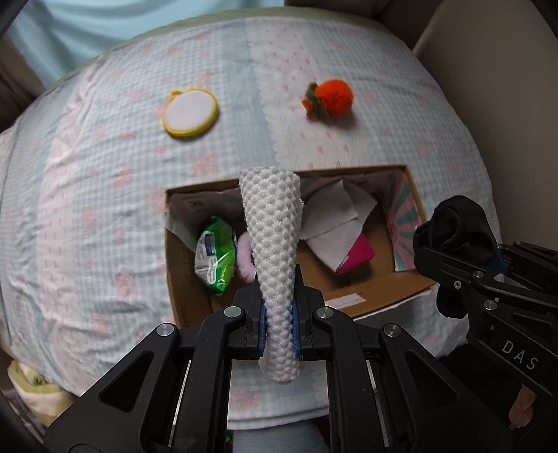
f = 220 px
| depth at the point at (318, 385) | 0.28 meters |
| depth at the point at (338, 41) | 0.42 meters |
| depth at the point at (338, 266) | 0.28 meters |
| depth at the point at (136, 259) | 0.30 meters |
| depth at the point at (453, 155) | 0.38 meters |
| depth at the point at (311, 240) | 0.30 meters |
